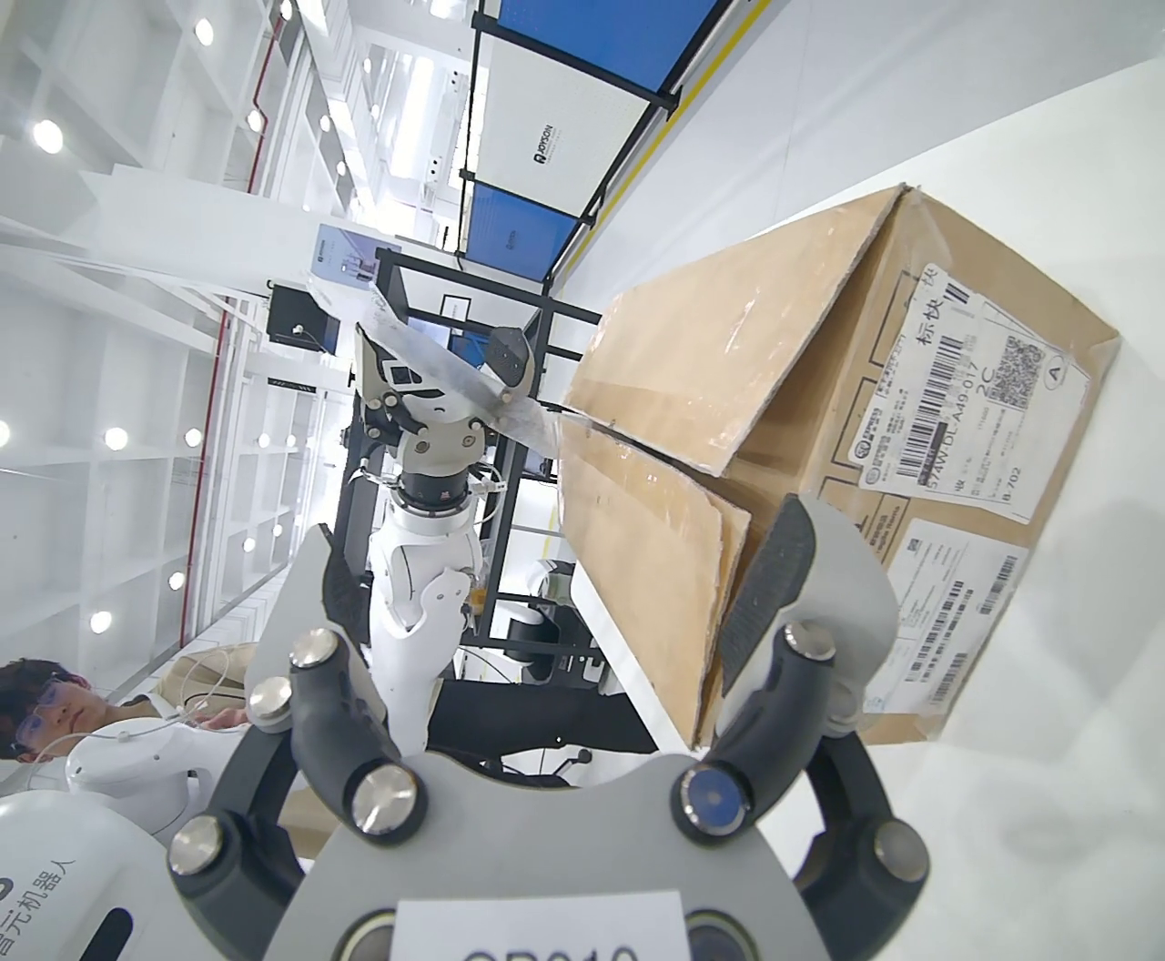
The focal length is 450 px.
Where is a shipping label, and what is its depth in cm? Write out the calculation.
Location: (973, 374)
Edges: (935, 501), (1012, 317)
Size in the image = √((1012 - 935)² + (501 - 317)²) = 199 px
Physical size ≈ 8.1 cm
Distance from the camera = focal length × physical size / size in the image = 450 × 8.1 / 199 = 18.3 cm
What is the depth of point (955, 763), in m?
0.218
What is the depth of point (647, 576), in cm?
24.5
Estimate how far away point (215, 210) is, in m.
3.214
